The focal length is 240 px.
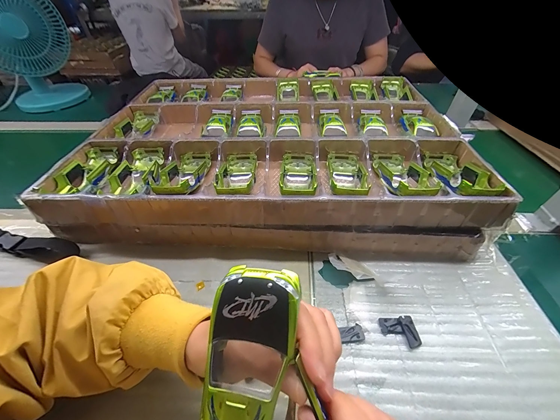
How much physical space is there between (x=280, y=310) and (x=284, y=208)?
0.611ft

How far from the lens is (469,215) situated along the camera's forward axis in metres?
0.31

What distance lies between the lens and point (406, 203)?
0.973 ft

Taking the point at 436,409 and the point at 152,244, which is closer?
the point at 436,409

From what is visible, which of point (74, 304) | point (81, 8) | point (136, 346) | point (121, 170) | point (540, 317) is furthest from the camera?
point (81, 8)

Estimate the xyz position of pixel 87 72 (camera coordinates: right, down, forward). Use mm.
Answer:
(-1364, -974, 1707)

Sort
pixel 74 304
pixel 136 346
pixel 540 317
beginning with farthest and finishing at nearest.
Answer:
pixel 540 317 > pixel 74 304 > pixel 136 346

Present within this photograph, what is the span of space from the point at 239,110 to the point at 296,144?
7.04 inches

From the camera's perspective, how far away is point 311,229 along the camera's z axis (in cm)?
33.5

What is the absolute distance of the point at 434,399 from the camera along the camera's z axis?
0.786 ft

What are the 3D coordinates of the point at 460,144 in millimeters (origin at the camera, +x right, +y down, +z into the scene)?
(297, -108, 397)

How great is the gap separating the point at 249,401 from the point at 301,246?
0.26m

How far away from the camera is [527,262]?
1.155ft

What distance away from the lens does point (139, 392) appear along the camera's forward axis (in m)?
0.25

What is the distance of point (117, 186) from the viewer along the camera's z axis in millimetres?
378

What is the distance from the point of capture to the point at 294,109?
0.51m

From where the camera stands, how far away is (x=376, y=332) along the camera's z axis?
0.28 metres

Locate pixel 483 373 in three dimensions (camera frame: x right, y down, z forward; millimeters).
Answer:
(213, 171, 252)

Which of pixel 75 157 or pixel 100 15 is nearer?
pixel 75 157

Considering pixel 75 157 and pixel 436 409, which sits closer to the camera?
pixel 436 409

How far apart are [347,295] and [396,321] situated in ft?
0.20

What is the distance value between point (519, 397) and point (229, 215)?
364 millimetres

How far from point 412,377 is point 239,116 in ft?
1.67
